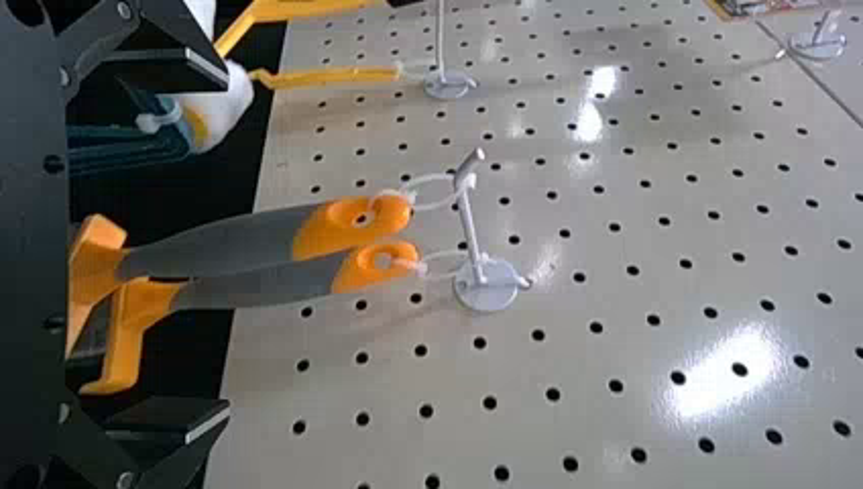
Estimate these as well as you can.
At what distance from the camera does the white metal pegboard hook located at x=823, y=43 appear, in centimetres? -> 32.7
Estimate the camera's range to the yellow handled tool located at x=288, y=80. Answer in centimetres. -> 31.3
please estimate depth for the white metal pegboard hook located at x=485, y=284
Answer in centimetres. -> 23.0
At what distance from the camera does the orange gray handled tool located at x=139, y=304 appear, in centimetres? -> 20.5
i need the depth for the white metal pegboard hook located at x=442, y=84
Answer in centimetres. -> 33.1
